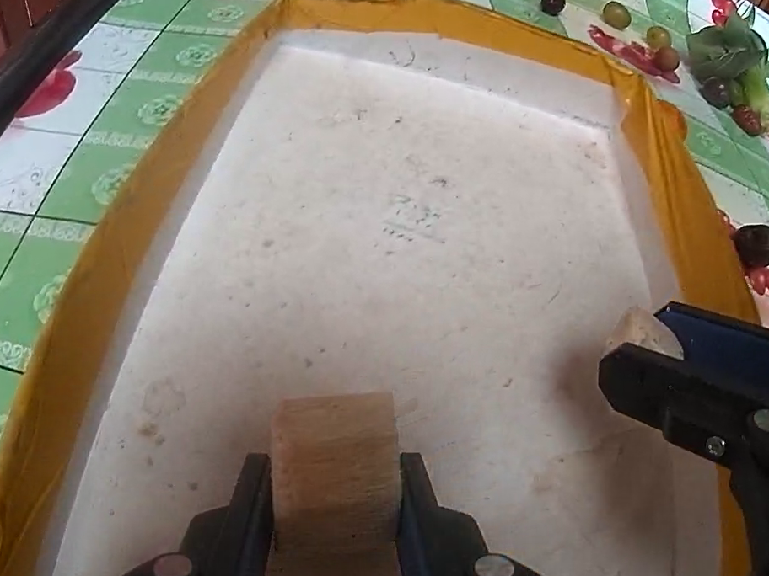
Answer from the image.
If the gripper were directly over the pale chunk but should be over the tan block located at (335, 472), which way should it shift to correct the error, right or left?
left

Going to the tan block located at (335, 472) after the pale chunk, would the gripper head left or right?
left

